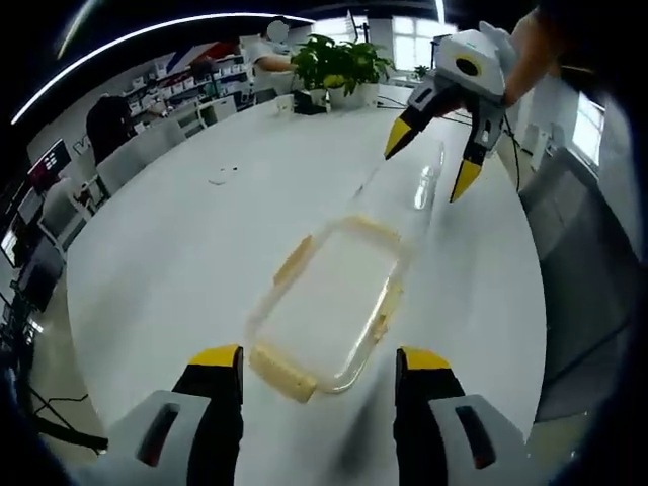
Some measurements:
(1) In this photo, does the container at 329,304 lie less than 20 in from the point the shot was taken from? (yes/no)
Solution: yes
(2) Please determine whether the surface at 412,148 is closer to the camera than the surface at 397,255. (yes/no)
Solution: no
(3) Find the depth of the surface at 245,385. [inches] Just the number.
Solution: 6.0
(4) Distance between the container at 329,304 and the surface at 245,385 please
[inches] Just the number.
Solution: 4.4
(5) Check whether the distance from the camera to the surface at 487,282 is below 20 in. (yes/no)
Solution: yes
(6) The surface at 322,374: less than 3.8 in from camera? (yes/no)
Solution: no
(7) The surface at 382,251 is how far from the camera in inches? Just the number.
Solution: 9.3
